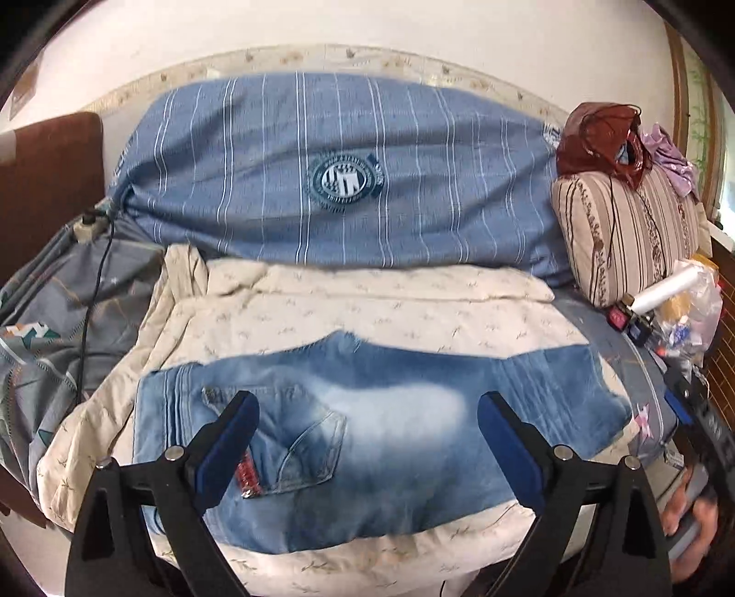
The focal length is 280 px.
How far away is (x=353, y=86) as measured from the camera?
457mm

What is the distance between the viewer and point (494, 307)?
0.46m

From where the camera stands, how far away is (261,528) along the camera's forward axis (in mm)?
159

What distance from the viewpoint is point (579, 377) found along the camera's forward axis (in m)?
0.32

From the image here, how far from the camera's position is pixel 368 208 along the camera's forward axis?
0.53m

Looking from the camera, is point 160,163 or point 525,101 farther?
point 525,101

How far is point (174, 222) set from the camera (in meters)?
0.43

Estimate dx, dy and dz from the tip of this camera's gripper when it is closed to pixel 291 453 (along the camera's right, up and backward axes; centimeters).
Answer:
(-6.5, -8.4, -8.6)

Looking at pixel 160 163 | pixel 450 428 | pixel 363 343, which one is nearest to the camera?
pixel 450 428

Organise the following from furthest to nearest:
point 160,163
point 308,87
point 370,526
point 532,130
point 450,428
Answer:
point 532,130 > point 308,87 > point 160,163 > point 450,428 > point 370,526

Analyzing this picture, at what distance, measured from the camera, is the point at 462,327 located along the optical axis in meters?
0.42

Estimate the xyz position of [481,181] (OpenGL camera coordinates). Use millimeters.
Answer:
(257, 302, -541)

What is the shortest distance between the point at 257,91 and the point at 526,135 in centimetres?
64.9

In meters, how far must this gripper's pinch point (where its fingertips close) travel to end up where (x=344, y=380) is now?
0.17

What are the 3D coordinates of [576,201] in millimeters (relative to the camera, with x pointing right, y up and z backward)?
(452, 247, -443)

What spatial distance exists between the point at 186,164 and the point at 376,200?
41.6 centimetres

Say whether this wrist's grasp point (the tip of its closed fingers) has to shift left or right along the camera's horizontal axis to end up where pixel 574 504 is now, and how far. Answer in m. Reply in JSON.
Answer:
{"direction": "right", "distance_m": 0.052}

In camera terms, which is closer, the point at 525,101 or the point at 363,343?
the point at 363,343

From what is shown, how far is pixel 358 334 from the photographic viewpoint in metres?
0.39

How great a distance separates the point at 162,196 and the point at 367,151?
0.43 m

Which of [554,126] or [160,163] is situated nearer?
[160,163]

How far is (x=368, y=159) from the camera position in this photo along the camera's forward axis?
0.51 meters

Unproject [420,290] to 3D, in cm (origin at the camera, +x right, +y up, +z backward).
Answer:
(9.4, 4.4, -48.7)

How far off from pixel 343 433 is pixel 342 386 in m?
0.06

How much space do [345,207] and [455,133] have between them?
0.30 m

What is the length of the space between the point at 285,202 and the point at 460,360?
1.339 feet

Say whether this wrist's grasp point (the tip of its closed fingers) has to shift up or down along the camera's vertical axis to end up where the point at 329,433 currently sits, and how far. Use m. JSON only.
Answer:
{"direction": "down", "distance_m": 0.075}
